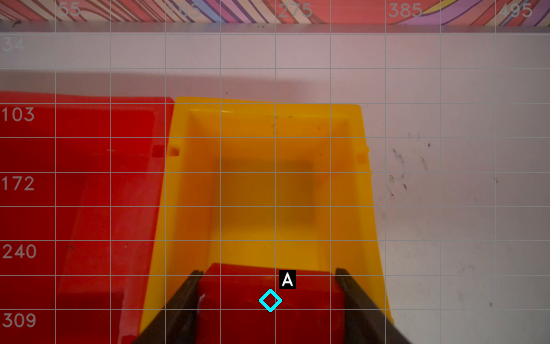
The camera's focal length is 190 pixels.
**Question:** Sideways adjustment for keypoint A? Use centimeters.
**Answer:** Right 0.3 centimetres

